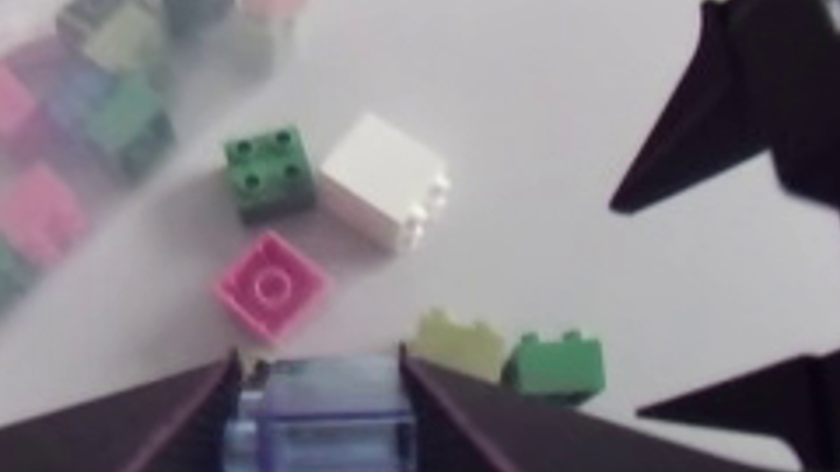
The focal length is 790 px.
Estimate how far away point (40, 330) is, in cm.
30.5
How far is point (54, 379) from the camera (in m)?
0.296
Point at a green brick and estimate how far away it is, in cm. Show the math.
Location: (267, 169)
Opposite edges: (258, 133), (278, 214)
Span in the image = √((278 - 258)² + (214 - 133)²) = 83 px
Real span ≈ 3.5 cm
Depth = focal length · real span / span in the image = 790 · 3.5 / 83 = 33.3 cm
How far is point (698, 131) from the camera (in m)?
0.219
